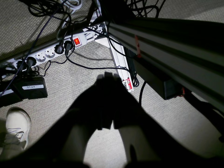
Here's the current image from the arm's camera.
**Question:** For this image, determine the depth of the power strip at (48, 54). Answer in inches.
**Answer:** 19 in

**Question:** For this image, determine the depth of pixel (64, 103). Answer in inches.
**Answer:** 28 in

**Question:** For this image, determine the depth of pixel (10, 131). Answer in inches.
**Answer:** 25 in

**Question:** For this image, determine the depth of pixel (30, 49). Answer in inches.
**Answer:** 19 in

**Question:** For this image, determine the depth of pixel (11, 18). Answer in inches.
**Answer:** 19 in

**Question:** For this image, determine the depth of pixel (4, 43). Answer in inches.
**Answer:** 20 in

